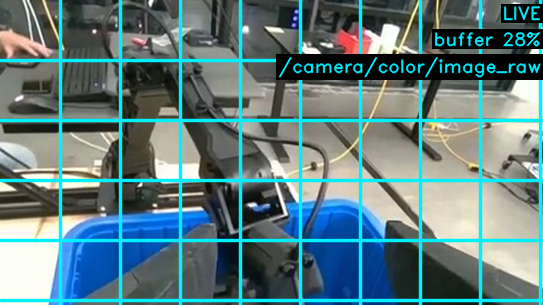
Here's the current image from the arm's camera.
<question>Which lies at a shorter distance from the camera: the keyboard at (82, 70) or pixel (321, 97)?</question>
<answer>the keyboard at (82, 70)</answer>
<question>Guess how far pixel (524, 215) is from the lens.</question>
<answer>2.74 meters</answer>
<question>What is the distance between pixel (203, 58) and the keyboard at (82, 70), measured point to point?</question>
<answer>0.40 meters</answer>
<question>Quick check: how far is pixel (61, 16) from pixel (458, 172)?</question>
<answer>3.70 meters</answer>
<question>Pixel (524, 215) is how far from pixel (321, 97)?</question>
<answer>2.23 meters</answer>
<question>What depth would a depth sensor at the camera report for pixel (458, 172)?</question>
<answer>3.18 meters</answer>
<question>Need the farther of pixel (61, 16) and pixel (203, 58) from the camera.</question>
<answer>pixel (61, 16)</answer>
